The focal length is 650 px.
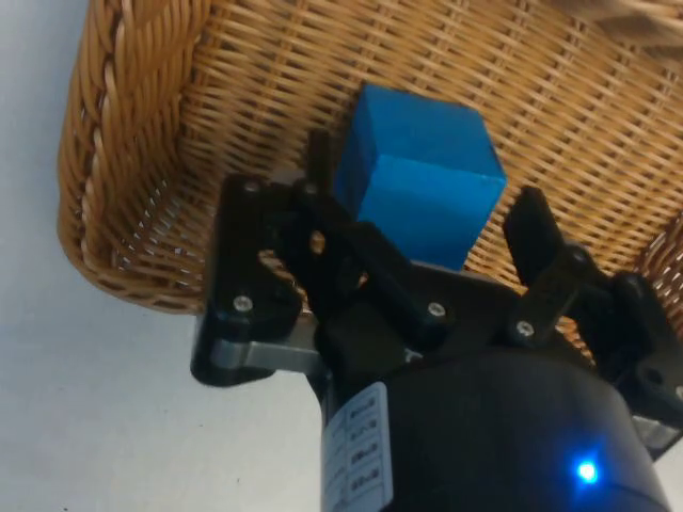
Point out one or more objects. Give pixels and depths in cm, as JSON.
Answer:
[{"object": "cube", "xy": [422, 181], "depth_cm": 22.6}, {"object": "basket weave", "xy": [215, 86], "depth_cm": 25.6}]

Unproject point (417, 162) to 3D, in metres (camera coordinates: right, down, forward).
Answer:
(0.025, -0.036, 0.220)

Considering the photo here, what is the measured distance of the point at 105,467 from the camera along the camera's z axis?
0.449m

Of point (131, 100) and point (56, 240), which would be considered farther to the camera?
point (56, 240)

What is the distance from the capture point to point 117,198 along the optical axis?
24.9 centimetres

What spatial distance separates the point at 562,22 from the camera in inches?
9.85

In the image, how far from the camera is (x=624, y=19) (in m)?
0.215

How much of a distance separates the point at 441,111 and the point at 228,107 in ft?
0.278

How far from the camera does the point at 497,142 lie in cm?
28.2

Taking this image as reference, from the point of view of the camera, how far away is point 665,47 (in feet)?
0.762

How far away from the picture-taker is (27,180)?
0.296 metres

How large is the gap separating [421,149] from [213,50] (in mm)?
87

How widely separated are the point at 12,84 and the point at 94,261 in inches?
3.27

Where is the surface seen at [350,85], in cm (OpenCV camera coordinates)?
(0.3, -7.2, 25.9)

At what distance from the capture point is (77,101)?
204 millimetres

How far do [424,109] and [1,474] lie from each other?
0.388 meters

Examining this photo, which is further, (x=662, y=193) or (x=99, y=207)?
(x=662, y=193)

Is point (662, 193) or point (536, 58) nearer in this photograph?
point (536, 58)
